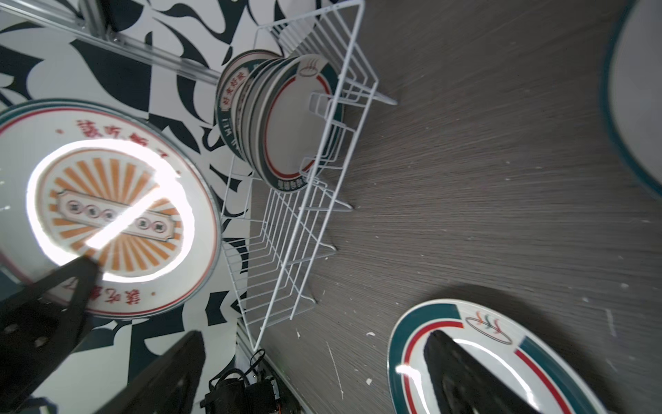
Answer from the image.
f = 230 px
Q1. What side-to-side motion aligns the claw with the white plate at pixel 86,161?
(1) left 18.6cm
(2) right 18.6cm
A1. (1) left 18.6cm

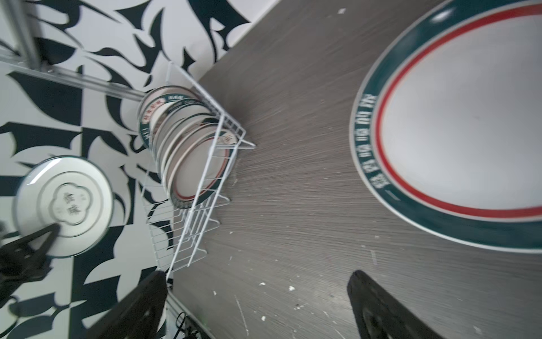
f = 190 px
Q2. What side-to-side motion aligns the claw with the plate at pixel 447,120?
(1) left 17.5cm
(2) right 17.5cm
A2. (2) right 17.5cm

